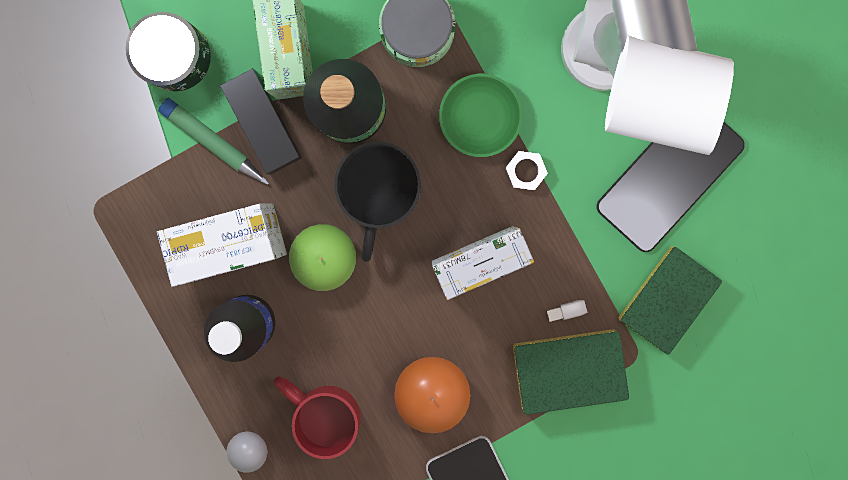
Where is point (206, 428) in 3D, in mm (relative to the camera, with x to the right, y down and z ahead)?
(-313, 271, 2747)

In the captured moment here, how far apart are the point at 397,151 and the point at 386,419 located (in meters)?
0.285

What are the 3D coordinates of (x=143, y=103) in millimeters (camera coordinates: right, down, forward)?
(-402, -196, 2738)

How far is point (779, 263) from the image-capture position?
6.644 ft

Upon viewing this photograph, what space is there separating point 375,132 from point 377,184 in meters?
0.055

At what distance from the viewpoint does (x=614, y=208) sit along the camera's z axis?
2.016 meters

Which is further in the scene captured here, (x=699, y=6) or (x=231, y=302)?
(x=699, y=6)

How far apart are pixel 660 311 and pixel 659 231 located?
8.6 centimetres

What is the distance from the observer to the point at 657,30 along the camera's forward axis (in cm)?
130.1

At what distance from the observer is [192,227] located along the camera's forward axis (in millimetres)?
1855

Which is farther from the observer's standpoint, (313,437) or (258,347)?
(313,437)

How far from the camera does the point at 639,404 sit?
2.028m

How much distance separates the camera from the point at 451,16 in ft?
6.310

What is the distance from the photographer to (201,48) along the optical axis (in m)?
1.934

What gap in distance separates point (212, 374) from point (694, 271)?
0.520m

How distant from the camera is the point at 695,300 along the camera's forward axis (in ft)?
6.543
